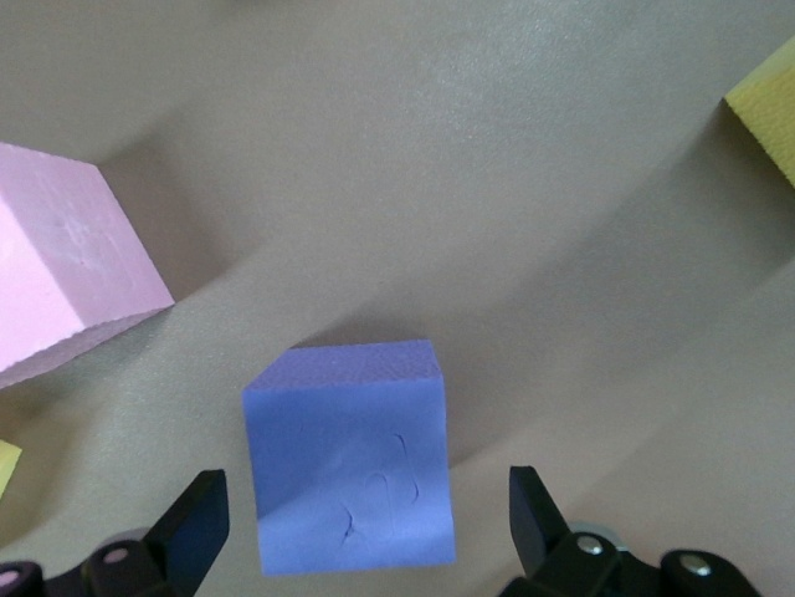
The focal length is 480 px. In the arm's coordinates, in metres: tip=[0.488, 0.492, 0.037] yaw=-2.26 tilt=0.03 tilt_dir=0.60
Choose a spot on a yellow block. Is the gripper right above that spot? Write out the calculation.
Yellow block: pixel (763, 98)
Spot straight below the gripper: (368, 475)
Offset right in the image ≈ 0.145 m
Offset up in the image ≈ 0.130 m
Image right, in the arm's axes = (cos(yaw), sin(yaw)) = (cos(-2.26), sin(-2.26)) = (-0.636, -0.772)
Image up, in the arm's axes = (-sin(yaw), cos(yaw)) = (0.772, -0.636)
Move = offset right * image right + offset up * image up = 0.145 * (-0.636, -0.772) + 0.130 * (0.772, -0.636) = (0.008, -0.195) m
Target = tip + move = (0.488, 0.492) + (0.008, -0.195) = (0.496, 0.297) m
Length of the move = sqrt(0.008^2 + (-0.195)^2) = 0.195 m
Lined up (within 0.02 m)? 0.195 >= 0.02, so no
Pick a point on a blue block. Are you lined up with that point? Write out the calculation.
Blue block: pixel (345, 429)
Spot straight below the gripper: (368, 475)
Offset right in the image ≈ -0.003 m
Offset up in the image ≈ 0.027 m
Image right, in the arm's axes = (cos(yaw), sin(yaw)) = (cos(-2.26), sin(-2.26)) = (-0.636, -0.772)
Image up, in the arm's axes = (-sin(yaw), cos(yaw)) = (0.772, -0.636)
Move = offset right * image right + offset up * image up = -0.003 * (-0.636, -0.772) + 0.027 * (0.772, -0.636) = (0.023, -0.015) m
Target = tip + move = (0.488, 0.492) + (0.023, -0.015) = (0.511, 0.477) m
Length of the move = sqrt(0.023^2 + (-0.015)^2) = 0.027 m
Lined up (within 0.02 m)? 0.027 >= 0.02, so no
